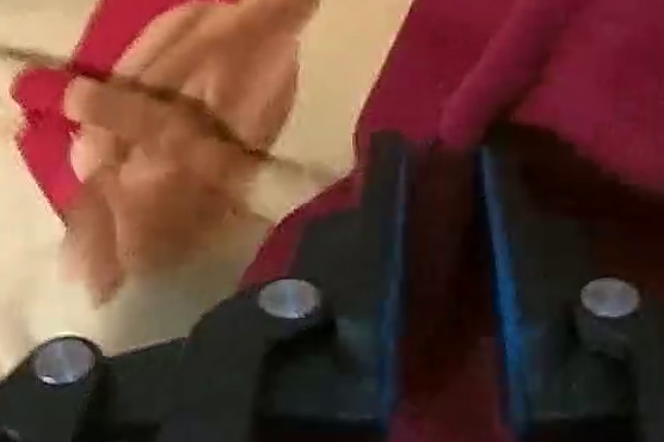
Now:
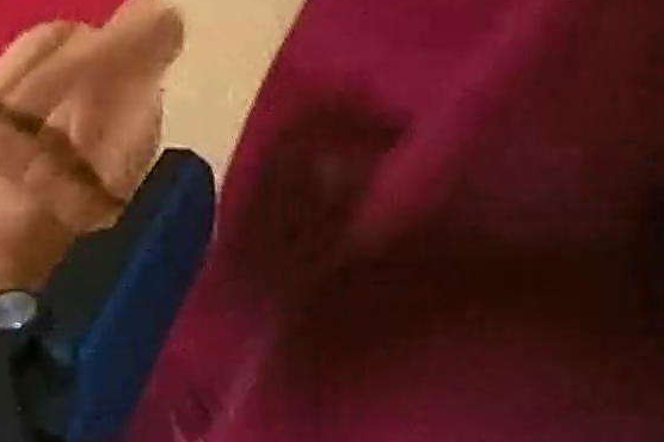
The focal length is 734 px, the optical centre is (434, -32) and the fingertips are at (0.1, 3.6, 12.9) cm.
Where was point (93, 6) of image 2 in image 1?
out of view
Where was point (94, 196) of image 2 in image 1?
[232, 152]
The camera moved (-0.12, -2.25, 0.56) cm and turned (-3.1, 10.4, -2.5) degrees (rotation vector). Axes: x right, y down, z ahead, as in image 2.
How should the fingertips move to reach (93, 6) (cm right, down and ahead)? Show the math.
Same point in image 1: out of view, so can't triangulate
Estimated depth ≈ 20.7 cm
Right of the camera ≈ -10.4 cm
Down from the camera ≈ 1.2 cm
From the fingertips = (right, down, depth) − fingertips = (-10.4, 1.2, 20.7) − (0.1, 3.6, 12.9) = (-10.5, -2.4, 7.8) cm
Between the fingers? no
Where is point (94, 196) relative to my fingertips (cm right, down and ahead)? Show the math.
Same point in image 1: (232, 152)
Lens distortion: too large to triangulate
Estimated depth ≈ 15.8 cm
Right of the camera ≈ -8.2 cm
Down from the camera ≈ 5.5 cm
From the fingertips = (right, down, depth) − fingertips = (-8.2, 5.5, 15.8) − (0.1, 3.6, 12.9) = (-8.3, 1.9, 2.9) cm
Between the fingers? no
